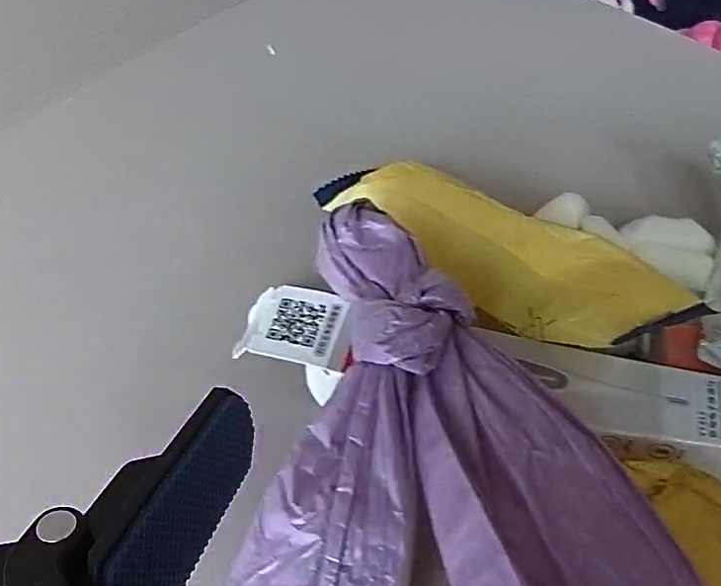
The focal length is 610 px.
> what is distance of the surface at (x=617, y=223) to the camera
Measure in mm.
243mm
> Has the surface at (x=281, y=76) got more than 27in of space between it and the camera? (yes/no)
no
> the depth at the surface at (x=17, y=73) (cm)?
26.2cm
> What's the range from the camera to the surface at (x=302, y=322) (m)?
0.183m
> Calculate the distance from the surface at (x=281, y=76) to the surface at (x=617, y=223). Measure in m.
0.188m
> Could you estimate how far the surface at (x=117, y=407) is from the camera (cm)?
19.3cm
